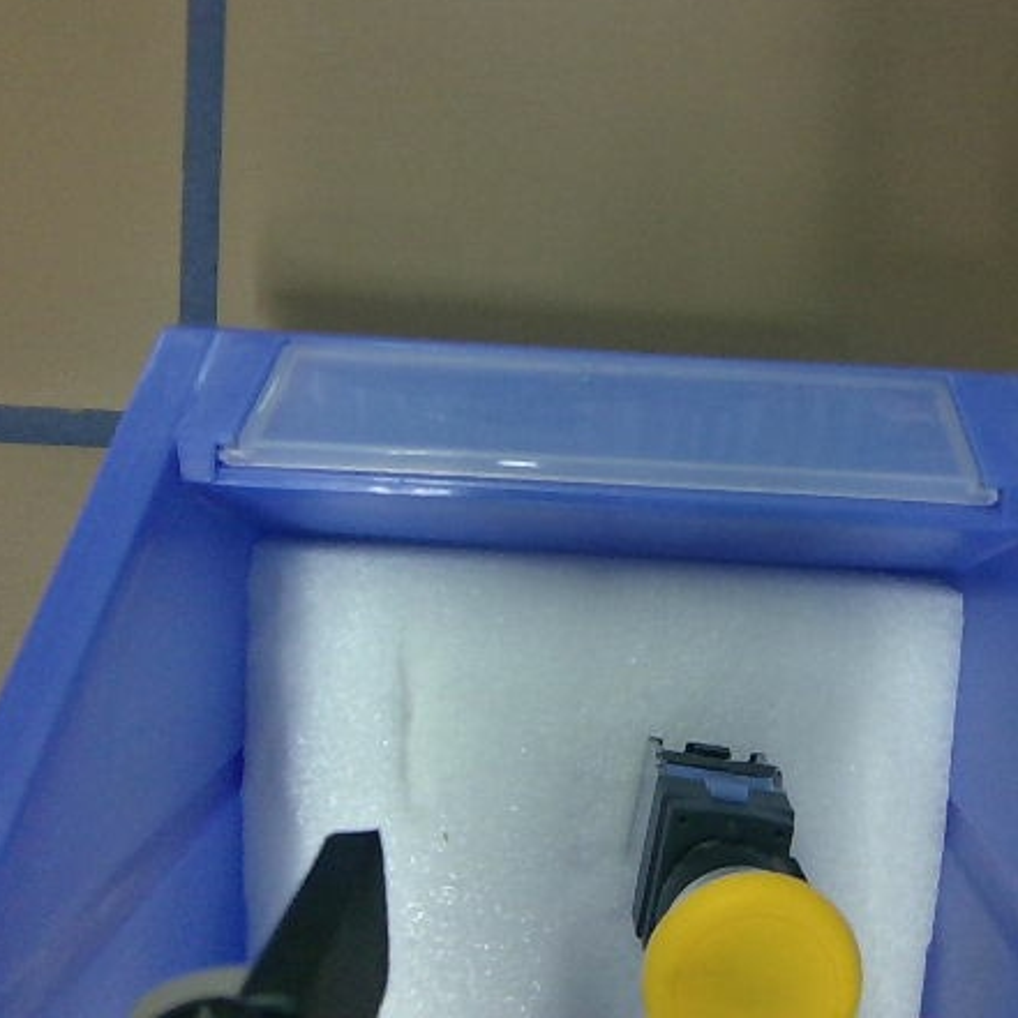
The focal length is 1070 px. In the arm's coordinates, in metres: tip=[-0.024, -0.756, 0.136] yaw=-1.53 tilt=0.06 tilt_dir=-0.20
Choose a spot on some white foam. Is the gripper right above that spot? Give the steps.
White foam: pixel (569, 675)
Where the gripper would land: (669, 685)
Error right in the image ≈ -0.024 m
Error up in the image ≈ 0.003 m
Image right, in the arm's axes = (cos(yaw), sin(yaw)) = (cos(-1.53), sin(-1.53)) = (0.041, -0.999)
Image up, in the arm's axes = (-sin(yaw), cos(yaw)) = (0.999, 0.041)
Move = error right × image right + error up × image up = -0.024 × (0.041, -0.999) + 0.003 × (0.999, 0.041) = (0.002, 0.024) m
Goal = tip + move = (-0.024, -0.756) + (0.002, 0.024) = (-0.022, -0.732) m
Length of the move = √(0.002² + 0.024²) = 0.024 m
Lined up (within 0.02 m)? 0.024 ≥ 0.02, so no
